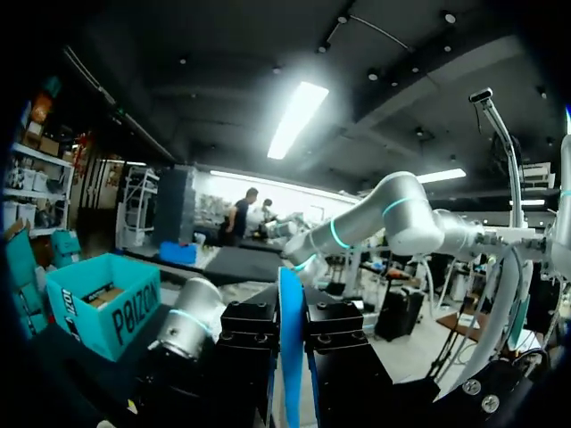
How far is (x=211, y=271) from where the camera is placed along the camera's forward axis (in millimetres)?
1207

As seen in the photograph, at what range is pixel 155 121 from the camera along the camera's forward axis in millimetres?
2935

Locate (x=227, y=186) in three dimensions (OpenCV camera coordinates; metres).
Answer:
(-2.187, -1.111, 6.097)

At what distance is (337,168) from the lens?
554.1cm

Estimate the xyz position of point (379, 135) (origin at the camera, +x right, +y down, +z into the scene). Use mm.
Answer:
(1556, -1489, 2831)

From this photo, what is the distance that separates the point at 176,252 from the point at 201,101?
3.415m

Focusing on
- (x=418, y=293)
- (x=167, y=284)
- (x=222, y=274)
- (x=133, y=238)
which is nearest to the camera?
(x=222, y=274)

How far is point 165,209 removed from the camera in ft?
5.309

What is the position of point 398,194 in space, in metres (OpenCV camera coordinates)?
(0.231, -0.053, 0.359)

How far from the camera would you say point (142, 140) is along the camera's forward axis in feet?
11.525

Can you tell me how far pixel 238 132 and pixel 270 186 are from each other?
2236mm

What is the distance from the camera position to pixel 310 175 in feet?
20.289

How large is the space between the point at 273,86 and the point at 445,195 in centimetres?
597.5

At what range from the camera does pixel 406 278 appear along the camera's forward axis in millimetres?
1920

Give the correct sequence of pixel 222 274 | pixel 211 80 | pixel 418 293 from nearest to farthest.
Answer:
pixel 222 274 → pixel 418 293 → pixel 211 80

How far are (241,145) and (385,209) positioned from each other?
5.684 m

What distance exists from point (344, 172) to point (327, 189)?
2.685 ft

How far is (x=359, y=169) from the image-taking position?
17.336 feet

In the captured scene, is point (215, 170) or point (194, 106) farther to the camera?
point (215, 170)

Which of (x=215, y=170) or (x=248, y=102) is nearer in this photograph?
(x=248, y=102)

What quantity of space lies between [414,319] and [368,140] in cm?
344.8

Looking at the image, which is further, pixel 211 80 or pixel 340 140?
pixel 340 140

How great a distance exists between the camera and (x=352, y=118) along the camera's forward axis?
2685mm
